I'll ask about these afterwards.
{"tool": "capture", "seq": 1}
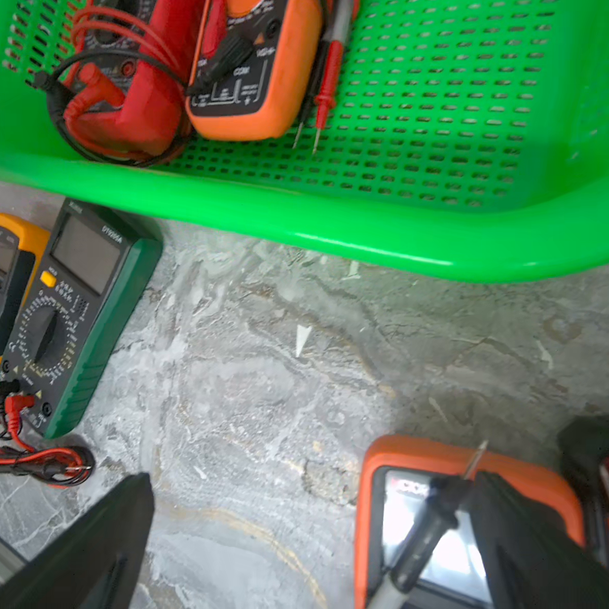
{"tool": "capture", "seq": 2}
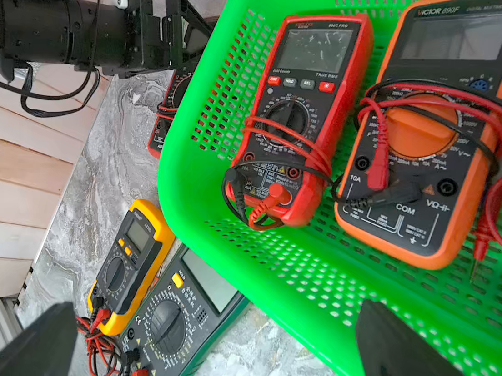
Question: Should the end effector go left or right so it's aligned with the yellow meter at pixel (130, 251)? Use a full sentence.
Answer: The side of the gripper that the yellow meter at pixel (130, 251) is on is the left.

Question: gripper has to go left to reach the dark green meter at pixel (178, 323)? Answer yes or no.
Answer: yes

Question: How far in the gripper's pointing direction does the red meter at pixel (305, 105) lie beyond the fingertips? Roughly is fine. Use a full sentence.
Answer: Ignoring sideways offset, the red meter at pixel (305, 105) is ahead of the fingertips along the tool axis by 17cm.

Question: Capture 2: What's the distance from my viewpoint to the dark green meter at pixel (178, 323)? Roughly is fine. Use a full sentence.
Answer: The depth of the dark green meter at pixel (178, 323) is 29cm.

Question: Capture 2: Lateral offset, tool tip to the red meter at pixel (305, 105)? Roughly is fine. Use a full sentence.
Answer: The lateral shift required before the jaws line up with the red meter at pixel (305, 105) is 7cm to the right.

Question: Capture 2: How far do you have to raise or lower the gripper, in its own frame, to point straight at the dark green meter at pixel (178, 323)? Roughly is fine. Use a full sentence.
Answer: The TCP, moving up or down in the tool frame to center on the dark green meter at pixel (178, 323), needs to go 18cm down.

